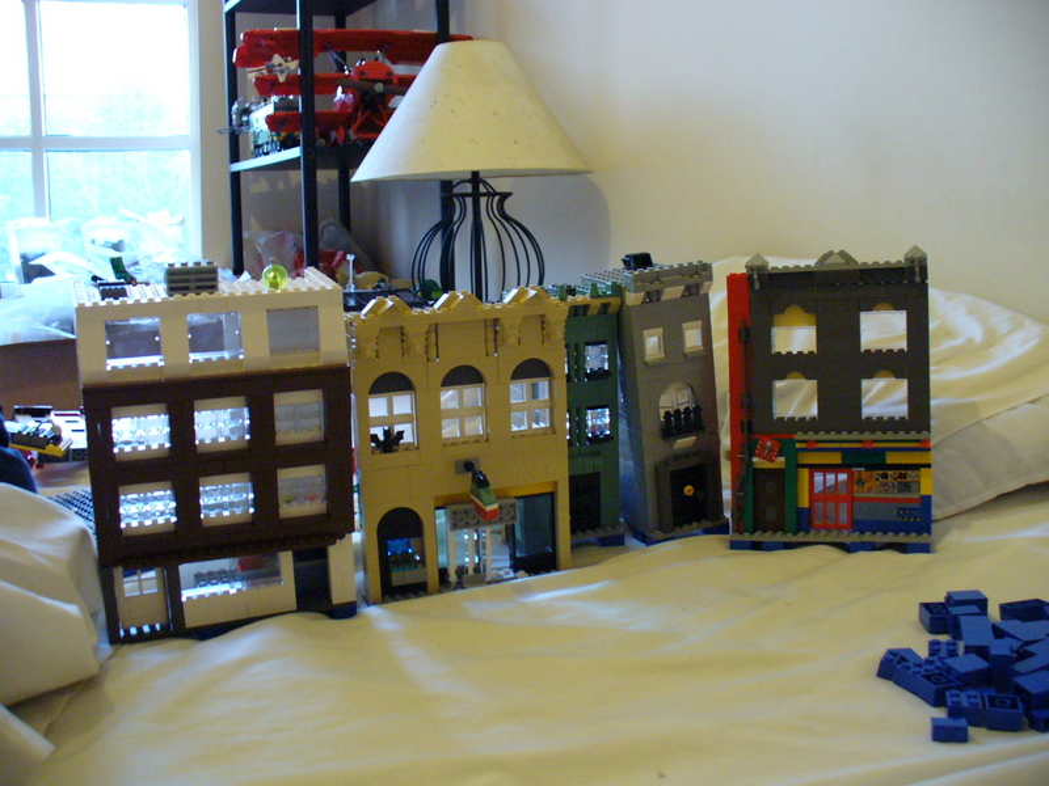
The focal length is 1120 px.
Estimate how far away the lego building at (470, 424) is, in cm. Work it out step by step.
Edge pixels: (458, 292), (458, 588)
Actual span: about 20.9 cm
Span in pixels = 588 - 292 = 296 px
Distance from the camera = focal length * actual span / span in pixels = 1120 * 20.9 / 296 = 79.1 cm
